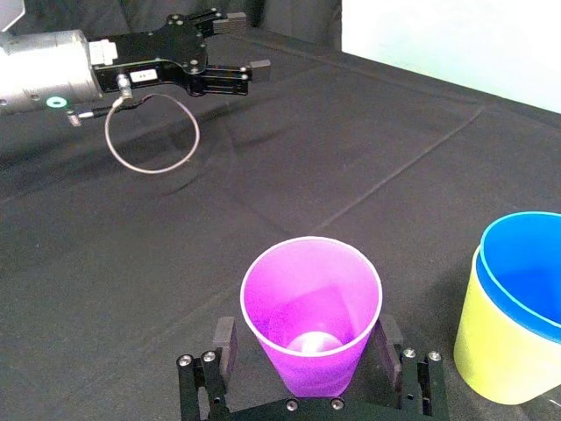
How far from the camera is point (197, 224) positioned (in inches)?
12.50

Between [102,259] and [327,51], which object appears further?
[327,51]

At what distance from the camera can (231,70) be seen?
301 millimetres

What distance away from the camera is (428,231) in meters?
0.285

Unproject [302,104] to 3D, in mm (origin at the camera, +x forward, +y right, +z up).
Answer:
(472, 26, 152)

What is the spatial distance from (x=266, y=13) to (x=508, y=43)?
51.4 cm

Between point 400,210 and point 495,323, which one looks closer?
point 495,323

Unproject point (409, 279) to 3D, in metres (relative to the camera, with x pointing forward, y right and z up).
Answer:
(0.253, 0.092, -0.046)

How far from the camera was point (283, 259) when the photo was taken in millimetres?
183

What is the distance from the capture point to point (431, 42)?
2.453ft

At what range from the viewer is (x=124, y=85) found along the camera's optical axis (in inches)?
11.30

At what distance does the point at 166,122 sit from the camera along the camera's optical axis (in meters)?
0.470

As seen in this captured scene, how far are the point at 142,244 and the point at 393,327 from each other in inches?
9.01

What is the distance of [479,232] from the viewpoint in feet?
0.914

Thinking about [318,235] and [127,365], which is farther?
[318,235]

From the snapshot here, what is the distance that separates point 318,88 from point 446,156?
228mm

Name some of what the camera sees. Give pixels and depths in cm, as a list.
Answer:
- yellow-green cup (500, 352): 15.3 cm
- purple cup (311, 307): 21.2 cm
- blue cup (526, 263): 17.5 cm

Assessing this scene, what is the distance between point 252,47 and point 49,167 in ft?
1.414
